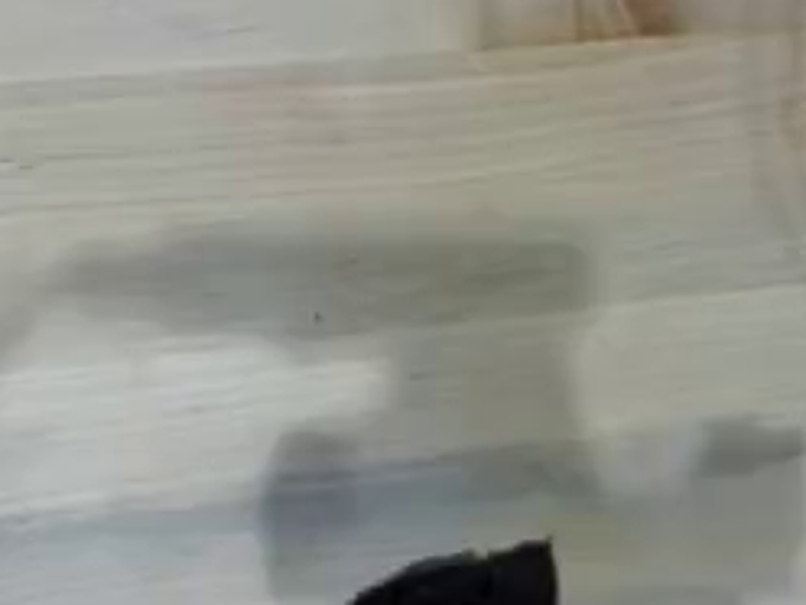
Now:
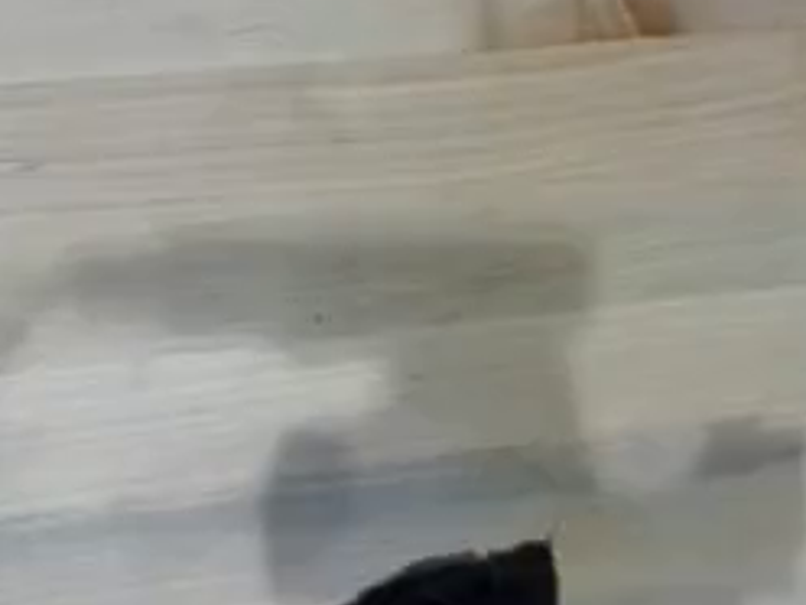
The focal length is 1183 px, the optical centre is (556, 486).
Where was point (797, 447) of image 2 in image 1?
[796, 447]
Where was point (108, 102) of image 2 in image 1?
[107, 101]
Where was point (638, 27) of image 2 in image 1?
[637, 27]
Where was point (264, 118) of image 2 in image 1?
[263, 118]
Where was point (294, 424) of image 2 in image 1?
[294, 423]
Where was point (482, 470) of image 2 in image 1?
[481, 469]
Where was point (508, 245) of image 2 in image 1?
[507, 245]
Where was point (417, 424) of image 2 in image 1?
[416, 424]
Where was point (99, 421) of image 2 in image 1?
[97, 420]
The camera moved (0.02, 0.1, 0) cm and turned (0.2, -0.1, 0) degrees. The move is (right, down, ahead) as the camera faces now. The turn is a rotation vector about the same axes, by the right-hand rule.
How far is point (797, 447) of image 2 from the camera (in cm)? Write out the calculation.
Match in image 1: (796, 447)
Lens distortion: small
Corrected for the turn = (796, 447) rotated by (-0.2, 0.1, 0) degrees = (798, 451)
Shift in y = 451 - 447 = 4 px, too small to triangulate
Depth: about 44.8 cm
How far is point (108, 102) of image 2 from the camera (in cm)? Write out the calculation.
Match in image 1: (107, 101)
Lens distortion: small
Corrected for the turn = (107, 101) rotated by (-0.2, 0.1, 0) degrees = (110, 106)
Shift in y = 106 - 102 = 4 px, too small to triangulate
Depth: about 38.9 cm
